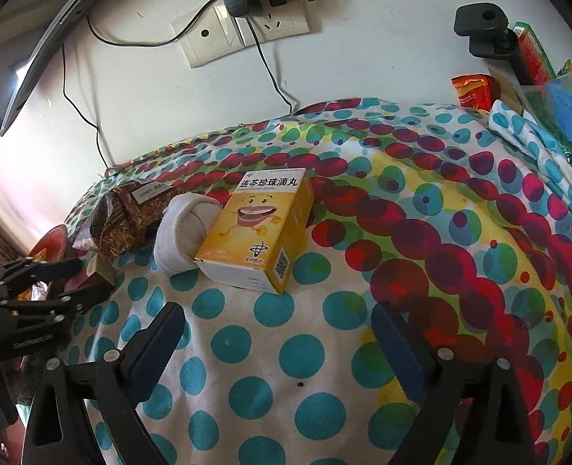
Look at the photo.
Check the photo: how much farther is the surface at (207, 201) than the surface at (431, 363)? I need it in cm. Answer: 9.8
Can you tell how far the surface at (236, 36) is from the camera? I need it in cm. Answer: 22.1
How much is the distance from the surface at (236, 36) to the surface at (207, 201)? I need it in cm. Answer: 23.2
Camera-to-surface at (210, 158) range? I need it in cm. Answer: 29.3
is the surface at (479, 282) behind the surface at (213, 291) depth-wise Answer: No
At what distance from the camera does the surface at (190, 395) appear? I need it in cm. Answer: 10.6
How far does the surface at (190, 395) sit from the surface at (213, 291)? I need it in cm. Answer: 7.2
